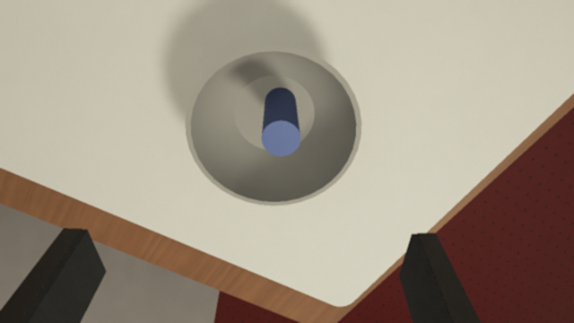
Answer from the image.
**the bowl located at 239,126 vs the cylinder located at 281,123, which is further away
Use a full sentence.**
When the bowl located at 239,126 and the cylinder located at 281,123 are compared by camera distance, the farther is the bowl.

**What's the distance to pixel 21,208 from the camera position? Report lengths in cm. Use a full sentence.**
Pixel 21,208 appears at a camera distance of 26.2 centimeters.

**When you look at this photo, can you tell me which of the two, pixel 452,198 or pixel 26,29, is positioned farther away from the camera that took it? Use a full sentence.**
Of pixel 452,198 and pixel 26,29, the one farther from the camera is pixel 452,198.

**How far is pixel 491,120 from me, looking through this camera? Report lengths in cm. Use a full sentence.**
The image puts pixel 491,120 at a depth of 23.4 centimeters.

**What is the true 3D distance from pixel 303,26 to the cylinder located at 281,123? Report lengths in cm. Use a full sentence.**
Taking depth into account, pixel 303,26 and the cylinder located at 281,123 are 6.7 centimeters apart.

**Please estimate how far the bowl located at 239,126 lies from pixel 533,45. Report lengths in cm. Use a full sentence.**
distance from the bowl located at 239,126 to pixel 533,45 is roughly 18.5 centimeters

**Quick one: depth of pixel 303,26? Report lengths in cm. Use a full sentence.**
The camera's distance to pixel 303,26 comes out to 20.2 centimeters.

